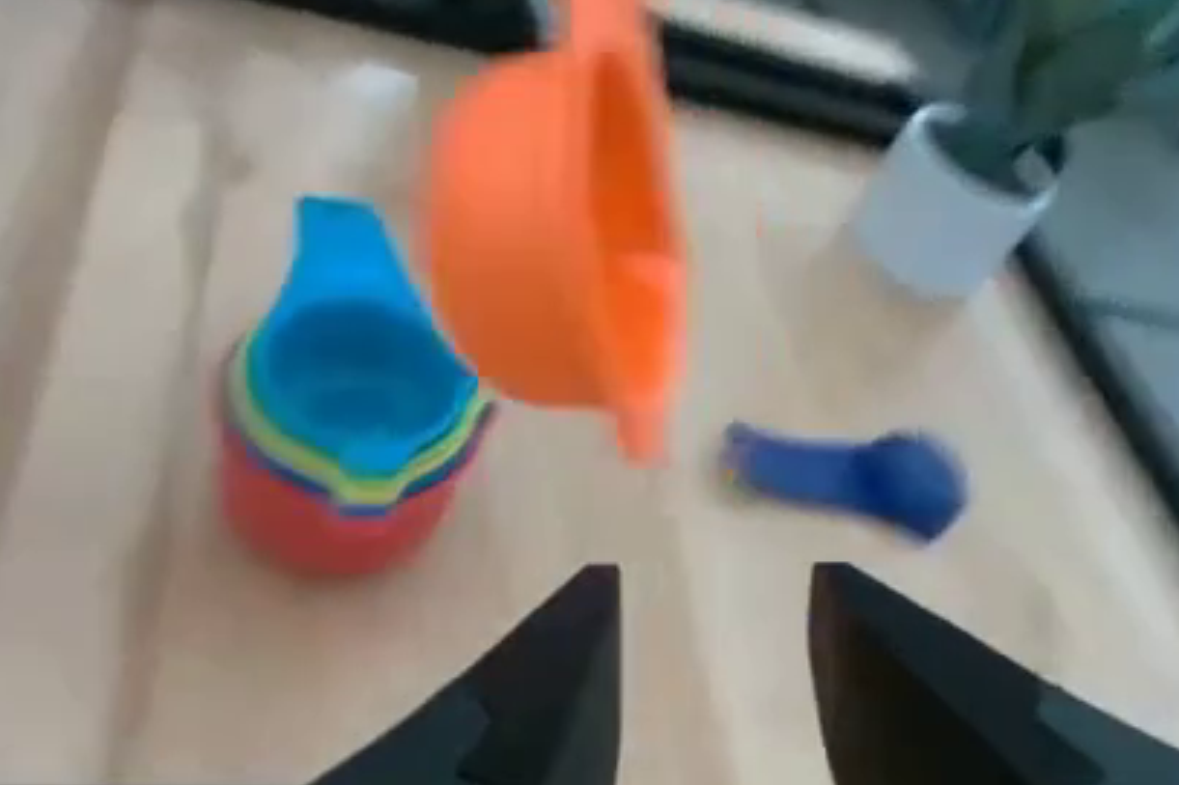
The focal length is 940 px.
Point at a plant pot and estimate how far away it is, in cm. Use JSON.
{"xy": [942, 221], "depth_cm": 52.2}
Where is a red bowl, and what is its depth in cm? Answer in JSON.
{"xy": [322, 540], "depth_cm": 27.9}
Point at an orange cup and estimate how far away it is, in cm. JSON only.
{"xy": [548, 204], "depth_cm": 11.8}
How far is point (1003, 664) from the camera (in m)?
0.077
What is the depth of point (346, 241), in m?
0.330
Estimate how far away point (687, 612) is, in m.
0.357
